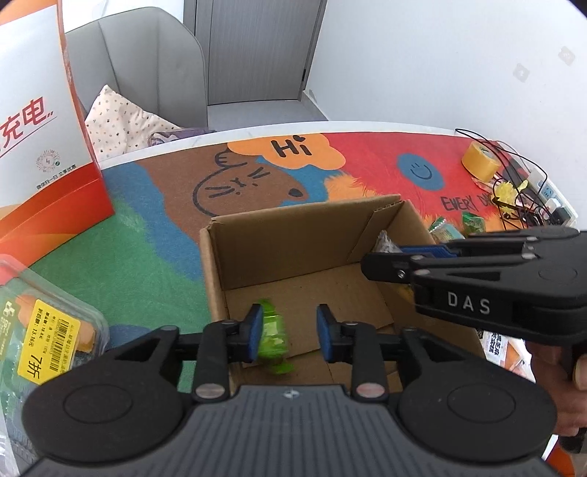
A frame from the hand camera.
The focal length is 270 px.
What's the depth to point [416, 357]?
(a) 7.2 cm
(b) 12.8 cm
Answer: (a)
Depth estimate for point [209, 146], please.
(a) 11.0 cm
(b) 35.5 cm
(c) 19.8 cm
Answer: (b)
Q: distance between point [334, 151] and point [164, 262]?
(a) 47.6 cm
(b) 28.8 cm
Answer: (b)
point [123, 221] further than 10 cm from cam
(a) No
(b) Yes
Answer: (b)
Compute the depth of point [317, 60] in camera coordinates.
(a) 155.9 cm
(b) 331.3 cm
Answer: (a)
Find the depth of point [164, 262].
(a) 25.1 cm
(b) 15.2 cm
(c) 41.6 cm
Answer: (a)
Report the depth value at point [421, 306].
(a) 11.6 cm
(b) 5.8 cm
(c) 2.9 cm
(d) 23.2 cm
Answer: (a)
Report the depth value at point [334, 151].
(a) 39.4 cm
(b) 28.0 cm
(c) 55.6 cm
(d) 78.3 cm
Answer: (a)
